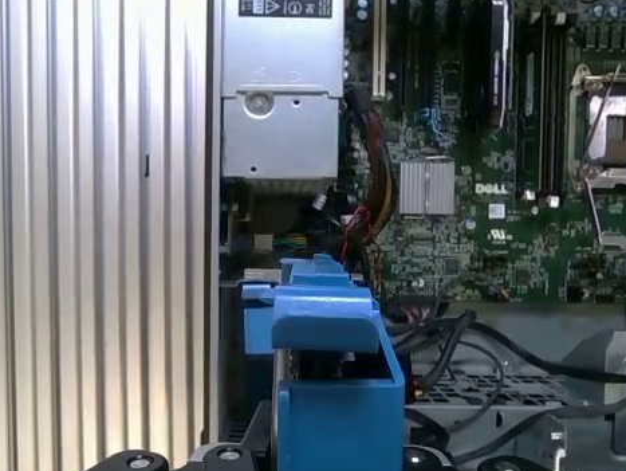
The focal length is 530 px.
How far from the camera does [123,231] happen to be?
44.4 centimetres

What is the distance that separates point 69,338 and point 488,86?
385 millimetres

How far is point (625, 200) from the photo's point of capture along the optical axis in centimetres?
45.4

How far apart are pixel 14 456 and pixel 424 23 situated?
503mm

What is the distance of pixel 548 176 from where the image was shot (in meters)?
0.43

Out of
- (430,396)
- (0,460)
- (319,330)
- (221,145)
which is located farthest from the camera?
(0,460)

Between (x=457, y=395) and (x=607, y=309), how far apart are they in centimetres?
17.1

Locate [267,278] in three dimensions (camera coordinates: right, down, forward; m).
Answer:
(-0.026, 0.024, 0.296)

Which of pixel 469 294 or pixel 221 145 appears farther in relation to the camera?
pixel 469 294

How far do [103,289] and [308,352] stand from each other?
0.38 metres

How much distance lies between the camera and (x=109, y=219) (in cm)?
44.2

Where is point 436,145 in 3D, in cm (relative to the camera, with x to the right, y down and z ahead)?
(9.8, -7.2, 43.8)

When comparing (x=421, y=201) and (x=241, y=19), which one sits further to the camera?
(x=421, y=201)

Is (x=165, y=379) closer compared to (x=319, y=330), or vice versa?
(x=319, y=330)

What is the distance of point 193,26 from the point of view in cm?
45.3

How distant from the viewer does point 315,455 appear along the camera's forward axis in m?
0.10

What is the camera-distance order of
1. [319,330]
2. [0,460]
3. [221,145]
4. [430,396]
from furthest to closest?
[0,460] → [430,396] → [221,145] → [319,330]

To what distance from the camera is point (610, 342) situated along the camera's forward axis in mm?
369

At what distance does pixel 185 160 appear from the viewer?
450 mm

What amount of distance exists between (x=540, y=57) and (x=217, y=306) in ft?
1.07

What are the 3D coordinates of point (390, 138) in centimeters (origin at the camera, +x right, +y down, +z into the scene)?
(6.2, -7.7, 43.6)

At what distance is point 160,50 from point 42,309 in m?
0.24

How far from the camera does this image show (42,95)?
437mm
